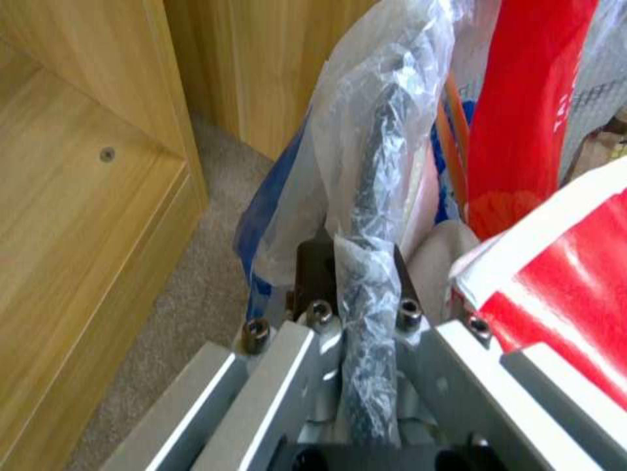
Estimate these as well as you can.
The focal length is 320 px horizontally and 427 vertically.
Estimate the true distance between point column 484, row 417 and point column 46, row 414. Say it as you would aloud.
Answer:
thirteen inches
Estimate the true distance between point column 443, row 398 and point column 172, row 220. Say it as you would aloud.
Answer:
thirteen inches
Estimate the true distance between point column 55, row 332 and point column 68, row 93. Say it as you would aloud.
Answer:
eight inches
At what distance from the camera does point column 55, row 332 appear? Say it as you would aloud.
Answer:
ten inches
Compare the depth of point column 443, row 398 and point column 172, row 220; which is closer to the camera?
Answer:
point column 443, row 398
